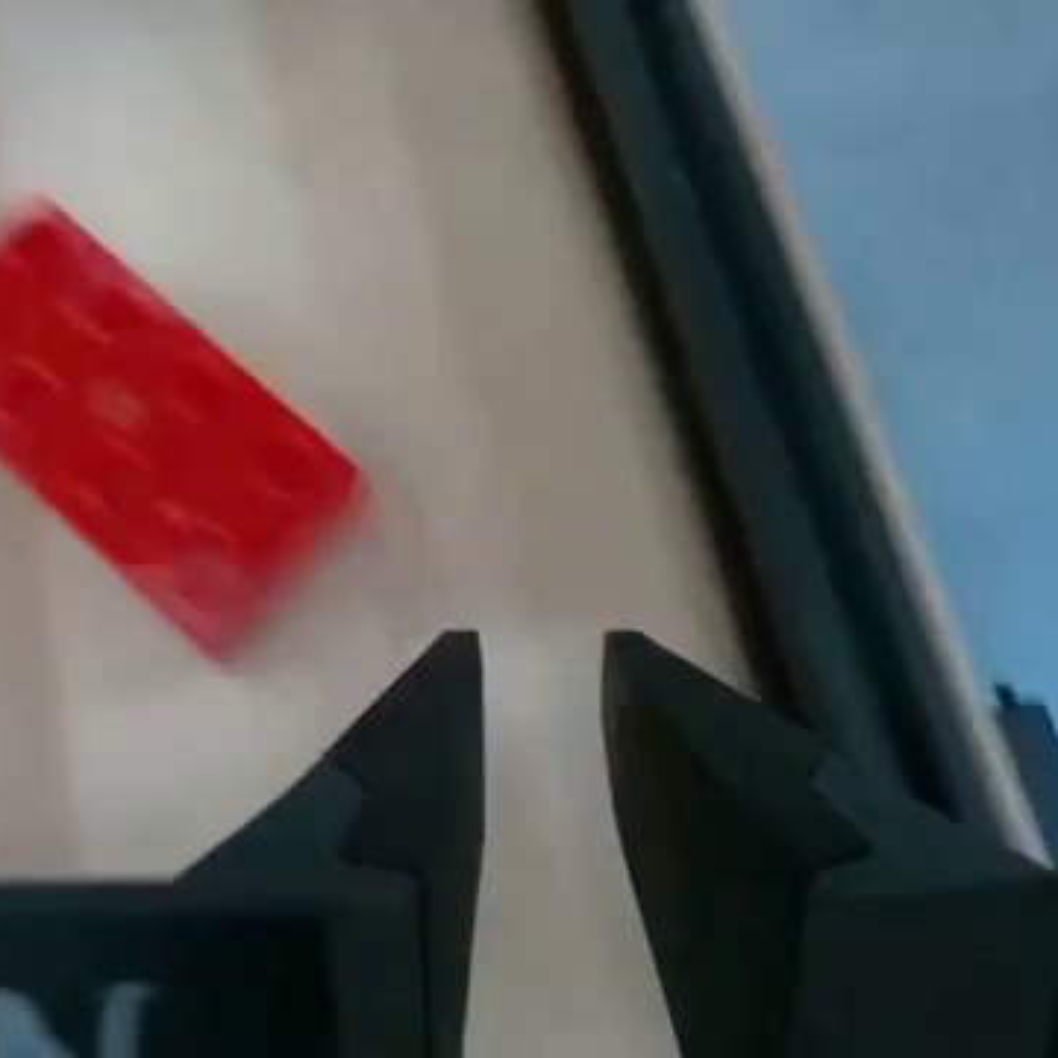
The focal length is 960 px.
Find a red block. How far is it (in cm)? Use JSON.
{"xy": [192, 474], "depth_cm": 12.9}
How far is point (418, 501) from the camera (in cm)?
15.1
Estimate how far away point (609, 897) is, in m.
0.14
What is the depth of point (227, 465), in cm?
13.0
